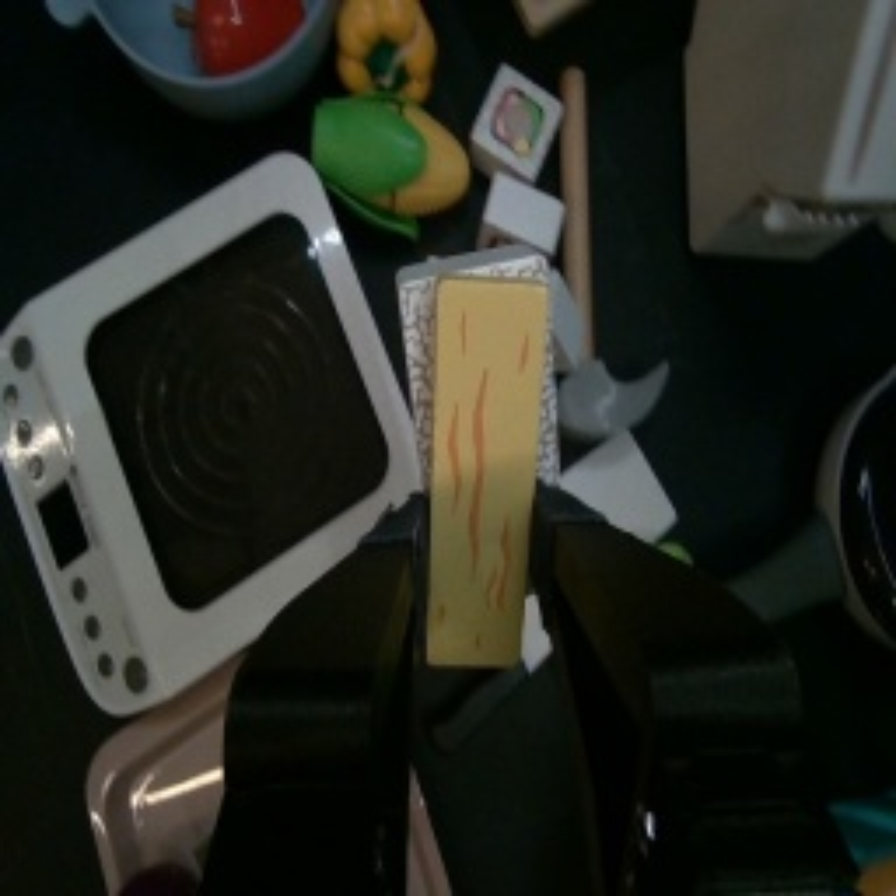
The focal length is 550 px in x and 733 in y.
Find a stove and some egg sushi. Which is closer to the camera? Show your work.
Stove: pixel (204, 414), depth ≈ 27.0 cm
Egg sushi: pixel (488, 467), depth ≈ 12.5 cm
Depths: 12.5 < 27.0
Closer: egg sushi
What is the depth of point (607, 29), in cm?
34.0
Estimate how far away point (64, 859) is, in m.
0.270
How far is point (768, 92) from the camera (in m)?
0.251
